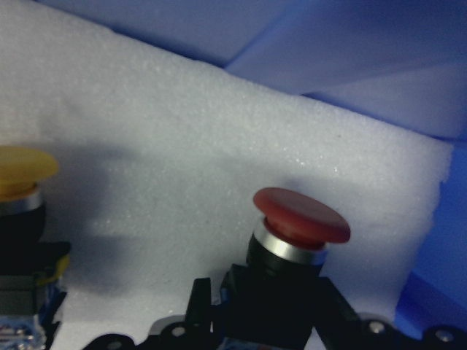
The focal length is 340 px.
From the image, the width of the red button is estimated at 4.2 cm.
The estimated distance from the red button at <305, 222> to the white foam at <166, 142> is 8.1 cm.
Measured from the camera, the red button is 13.6 cm away.
